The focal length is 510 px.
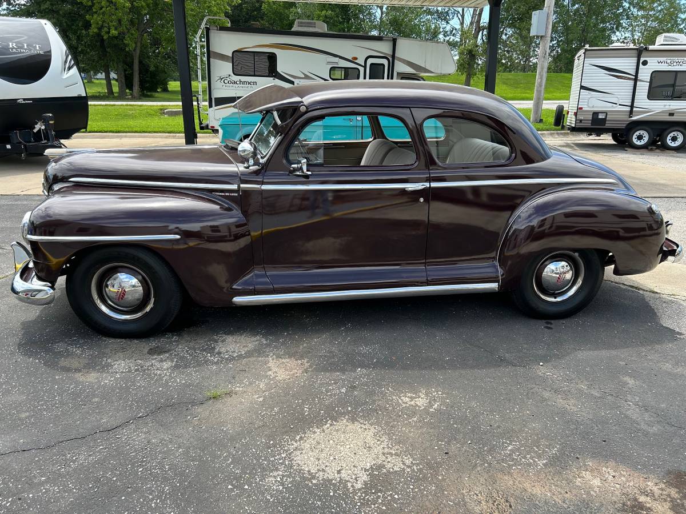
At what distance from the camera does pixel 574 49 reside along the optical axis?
2170 inches

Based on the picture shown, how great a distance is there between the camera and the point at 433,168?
12.3 ft

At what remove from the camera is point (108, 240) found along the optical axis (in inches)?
131

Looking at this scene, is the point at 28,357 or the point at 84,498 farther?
the point at 28,357

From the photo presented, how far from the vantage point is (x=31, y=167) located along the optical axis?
10484mm

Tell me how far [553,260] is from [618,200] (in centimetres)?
65

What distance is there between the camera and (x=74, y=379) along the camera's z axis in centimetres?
319

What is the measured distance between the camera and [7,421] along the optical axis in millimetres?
2797

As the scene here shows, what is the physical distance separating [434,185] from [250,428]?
2.08 metres

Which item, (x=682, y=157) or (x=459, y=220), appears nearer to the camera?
(x=459, y=220)

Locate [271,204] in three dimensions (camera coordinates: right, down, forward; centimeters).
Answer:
(-49, -36, 356)

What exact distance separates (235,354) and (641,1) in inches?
2389

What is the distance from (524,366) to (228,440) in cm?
197

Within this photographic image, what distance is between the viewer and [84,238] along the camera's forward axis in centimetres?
332

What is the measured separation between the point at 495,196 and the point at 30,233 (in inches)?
128

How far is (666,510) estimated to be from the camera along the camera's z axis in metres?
2.28

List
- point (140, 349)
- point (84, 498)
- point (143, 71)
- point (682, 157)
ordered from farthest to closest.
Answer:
1. point (143, 71)
2. point (682, 157)
3. point (140, 349)
4. point (84, 498)

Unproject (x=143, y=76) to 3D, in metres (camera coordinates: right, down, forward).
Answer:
(-15.26, -13.77, 39.16)

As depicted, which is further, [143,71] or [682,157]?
[143,71]

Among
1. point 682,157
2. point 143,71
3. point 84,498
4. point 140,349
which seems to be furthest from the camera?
point 143,71

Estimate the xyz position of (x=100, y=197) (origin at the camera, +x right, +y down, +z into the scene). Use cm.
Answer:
(-165, -41, 349)

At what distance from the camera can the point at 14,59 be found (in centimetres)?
951

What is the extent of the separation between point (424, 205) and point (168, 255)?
1830 mm
